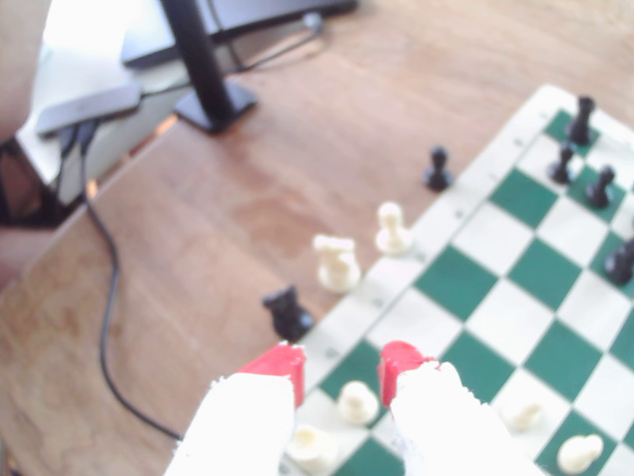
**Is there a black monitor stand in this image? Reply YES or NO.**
YES.

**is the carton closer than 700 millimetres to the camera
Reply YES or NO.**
Can't see any carton.

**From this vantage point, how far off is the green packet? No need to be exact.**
Not found.

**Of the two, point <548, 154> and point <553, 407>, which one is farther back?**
Point <548, 154>.

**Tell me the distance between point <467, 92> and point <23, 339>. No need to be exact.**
314 millimetres.

